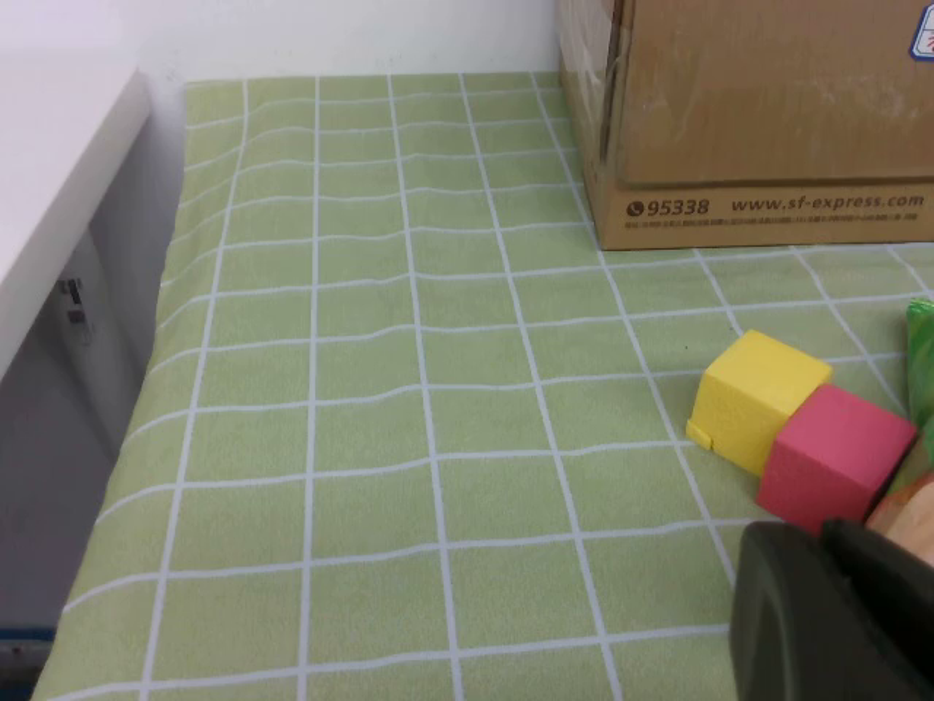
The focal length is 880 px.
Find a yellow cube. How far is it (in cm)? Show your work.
Pixel: (761, 380)
Endpoints: (713, 450), (787, 347)
Apparent size = √((787 - 713)² + (450 - 347)²) = 127 px
True size ≈ 4.8 cm
Depth = focal length · true size / apparent size = 880 · 4.8 / 127 = 33.3 cm
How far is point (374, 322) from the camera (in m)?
0.406
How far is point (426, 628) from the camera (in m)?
0.287
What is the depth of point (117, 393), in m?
0.735
